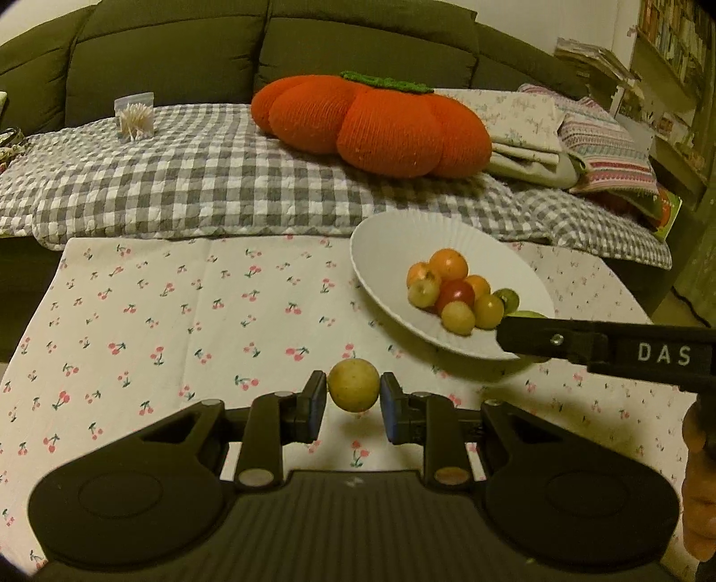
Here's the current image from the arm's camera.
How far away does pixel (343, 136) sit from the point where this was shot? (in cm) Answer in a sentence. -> Pixel (343, 136) lies at roughly 34.4 centimeters from the camera.
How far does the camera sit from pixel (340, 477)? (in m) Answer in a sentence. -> In camera coordinates, pixel (340, 477) has a depth of 0.061 meters.
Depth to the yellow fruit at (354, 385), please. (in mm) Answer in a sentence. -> From the lens, the yellow fruit at (354, 385) is about 143 millimeters away.
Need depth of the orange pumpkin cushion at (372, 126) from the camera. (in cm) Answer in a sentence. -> The depth of the orange pumpkin cushion at (372, 126) is 33.6 centimeters.
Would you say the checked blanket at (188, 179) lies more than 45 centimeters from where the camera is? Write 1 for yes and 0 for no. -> 0
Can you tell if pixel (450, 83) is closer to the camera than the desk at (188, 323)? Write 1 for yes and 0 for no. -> 0
